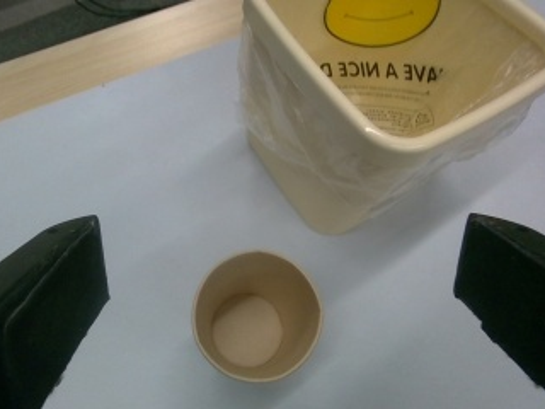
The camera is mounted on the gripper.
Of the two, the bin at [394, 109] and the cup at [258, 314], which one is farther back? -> bin
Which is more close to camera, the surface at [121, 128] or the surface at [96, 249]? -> surface at [96, 249]
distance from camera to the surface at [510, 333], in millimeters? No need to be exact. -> 80
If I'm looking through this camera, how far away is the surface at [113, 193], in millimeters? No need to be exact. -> 310
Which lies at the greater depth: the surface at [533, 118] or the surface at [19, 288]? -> surface at [533, 118]
